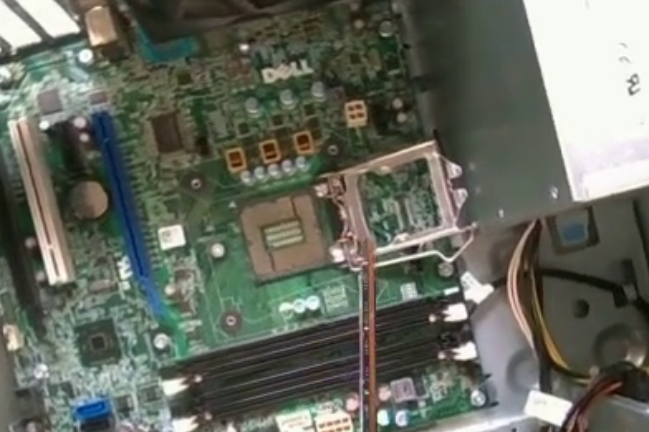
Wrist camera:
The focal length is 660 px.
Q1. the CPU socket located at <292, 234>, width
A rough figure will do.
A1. 4cm

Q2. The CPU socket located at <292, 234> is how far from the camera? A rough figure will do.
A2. 35cm

